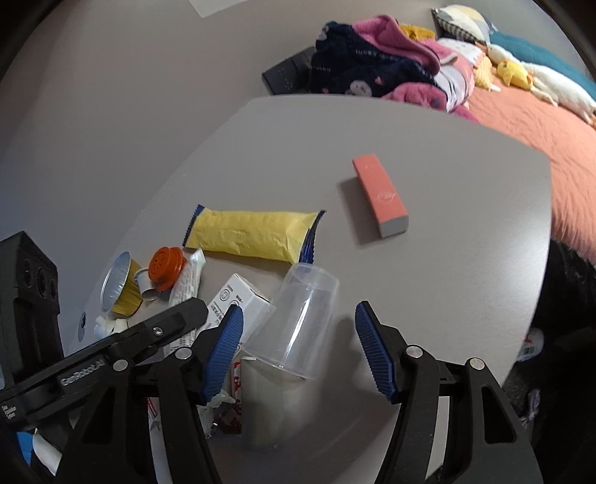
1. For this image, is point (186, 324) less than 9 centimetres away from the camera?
no
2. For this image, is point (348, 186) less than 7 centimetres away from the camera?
no
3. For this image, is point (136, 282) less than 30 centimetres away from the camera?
yes
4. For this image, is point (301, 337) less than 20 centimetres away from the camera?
yes
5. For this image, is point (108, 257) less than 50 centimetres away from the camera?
yes
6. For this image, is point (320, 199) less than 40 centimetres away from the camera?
yes
